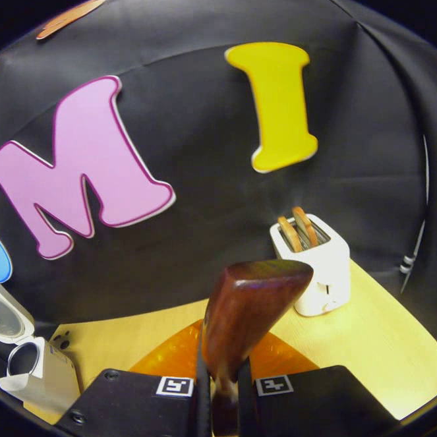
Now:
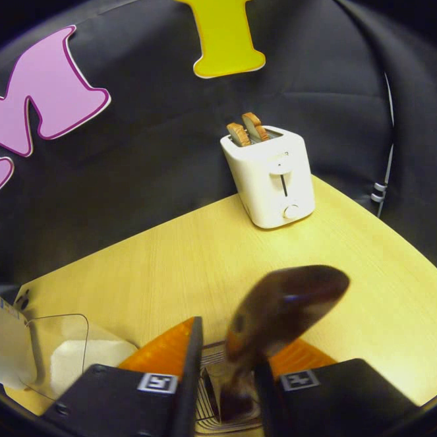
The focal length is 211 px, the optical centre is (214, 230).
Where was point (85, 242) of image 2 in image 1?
[136, 305]
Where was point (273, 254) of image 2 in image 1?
[310, 335]
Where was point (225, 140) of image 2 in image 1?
[274, 230]
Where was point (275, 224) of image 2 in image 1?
[315, 313]
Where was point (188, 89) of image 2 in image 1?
[245, 181]
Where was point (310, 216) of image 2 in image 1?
[345, 305]
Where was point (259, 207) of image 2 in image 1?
[302, 301]
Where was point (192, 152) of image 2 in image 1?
[244, 240]
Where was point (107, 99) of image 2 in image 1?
[171, 196]
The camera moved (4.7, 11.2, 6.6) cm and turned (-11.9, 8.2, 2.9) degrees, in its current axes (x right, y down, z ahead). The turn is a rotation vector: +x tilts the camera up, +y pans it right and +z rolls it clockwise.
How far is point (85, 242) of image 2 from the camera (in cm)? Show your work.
In image 1: (136, 305)
Lens distortion: too large to triangulate
Depth ≈ 49.1 cm
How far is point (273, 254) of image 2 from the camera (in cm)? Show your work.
In image 1: (310, 335)
Lens distortion: too large to triangulate
Depth ≈ 33.3 cm
